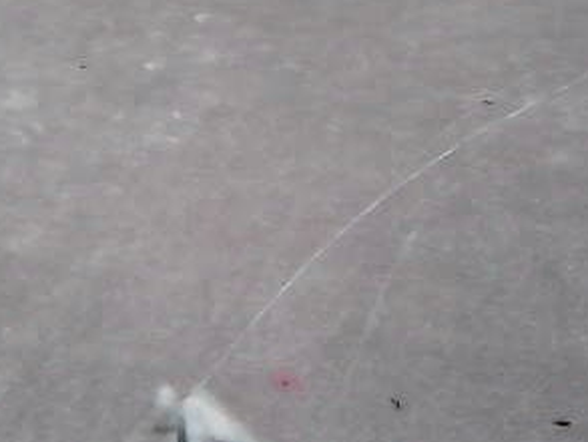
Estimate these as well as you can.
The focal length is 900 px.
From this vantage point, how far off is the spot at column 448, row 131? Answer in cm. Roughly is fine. Approx. 48 centimetres
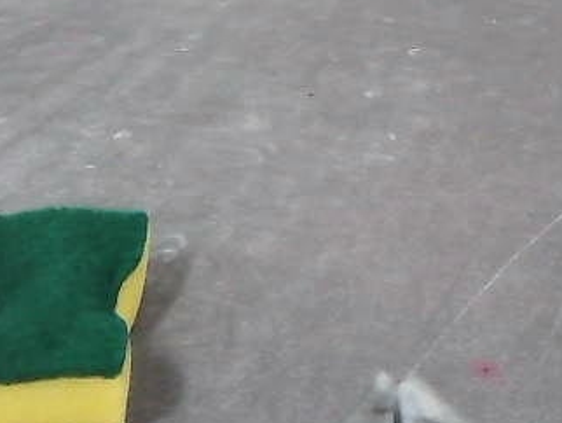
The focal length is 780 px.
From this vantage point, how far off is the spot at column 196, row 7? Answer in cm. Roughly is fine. Approx. 68 centimetres
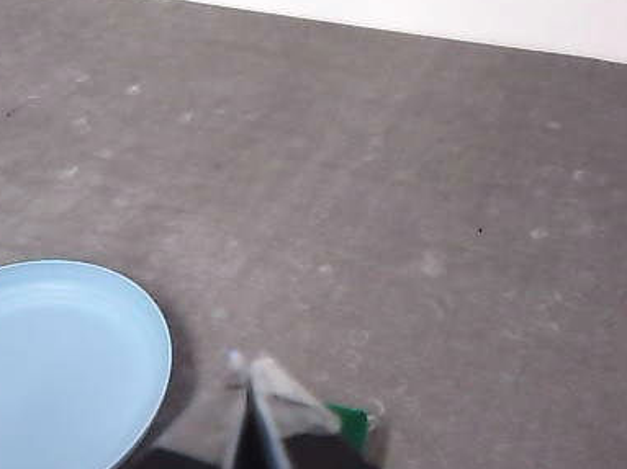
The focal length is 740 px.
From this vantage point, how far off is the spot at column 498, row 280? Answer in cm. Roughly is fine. Approx. 53 centimetres
